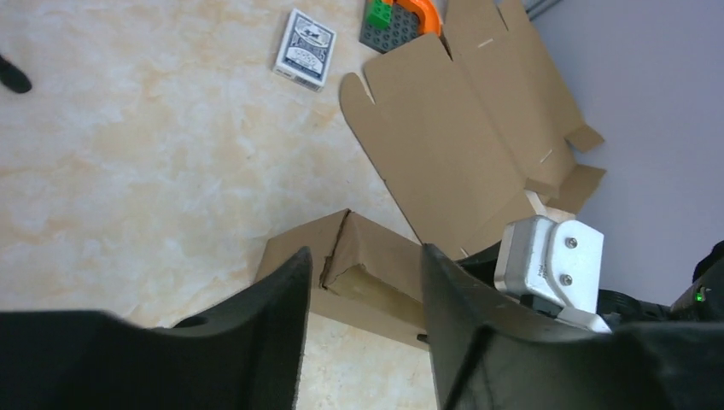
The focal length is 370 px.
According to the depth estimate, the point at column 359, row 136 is 0.51 m from the camera.
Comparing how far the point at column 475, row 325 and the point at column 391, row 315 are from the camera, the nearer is the point at column 475, row 325.
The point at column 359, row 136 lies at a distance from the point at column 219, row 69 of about 0.19 m.
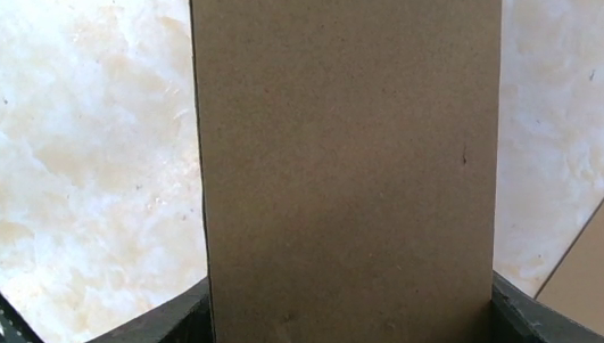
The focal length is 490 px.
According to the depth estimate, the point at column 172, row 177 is 0.29 m from the camera.
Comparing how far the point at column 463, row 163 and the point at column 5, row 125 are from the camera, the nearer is the point at column 463, row 163.
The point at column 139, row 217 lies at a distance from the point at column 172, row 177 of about 0.03 m.
